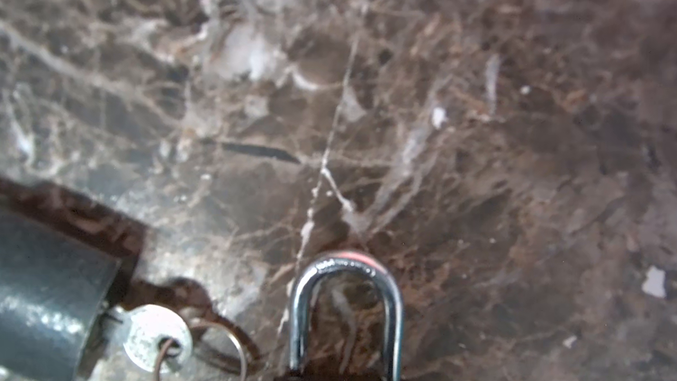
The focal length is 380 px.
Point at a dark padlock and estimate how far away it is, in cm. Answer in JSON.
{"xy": [29, 291], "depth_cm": 7.5}
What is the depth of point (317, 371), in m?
0.095
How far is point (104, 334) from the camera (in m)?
0.085
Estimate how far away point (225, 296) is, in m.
0.090
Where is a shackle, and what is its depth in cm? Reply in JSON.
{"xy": [340, 261], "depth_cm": 8.6}
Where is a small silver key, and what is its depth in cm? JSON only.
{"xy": [153, 322], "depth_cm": 8.3}
